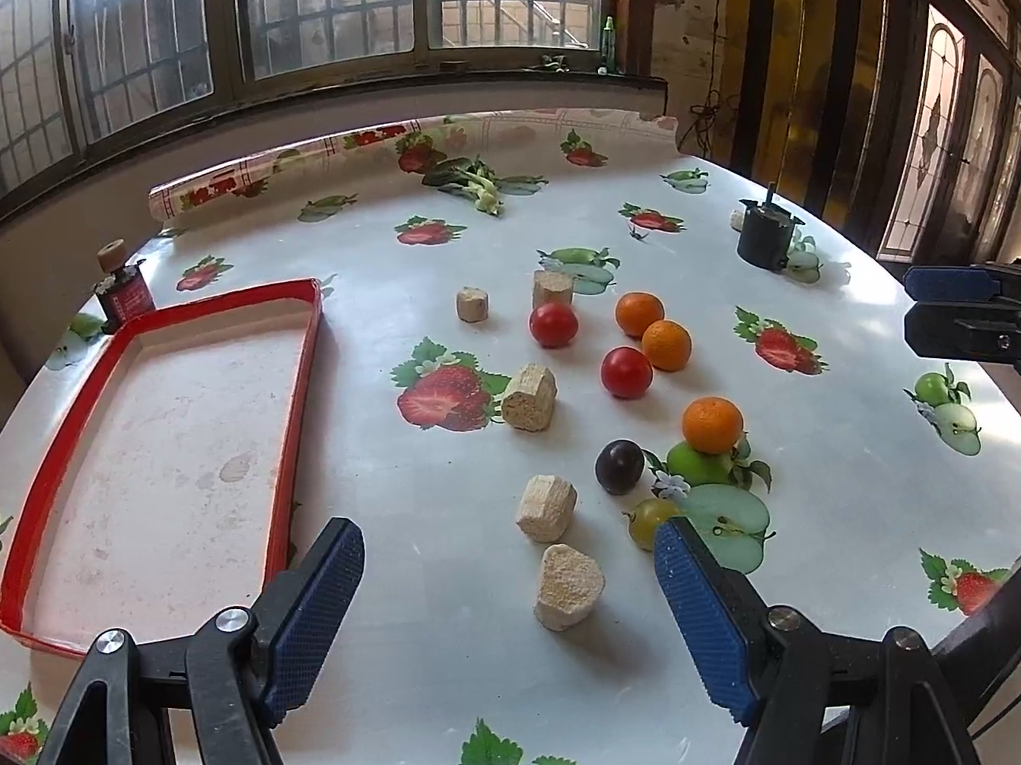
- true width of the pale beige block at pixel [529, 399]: 0.03 metres
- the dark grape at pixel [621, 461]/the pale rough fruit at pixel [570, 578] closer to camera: the pale rough fruit
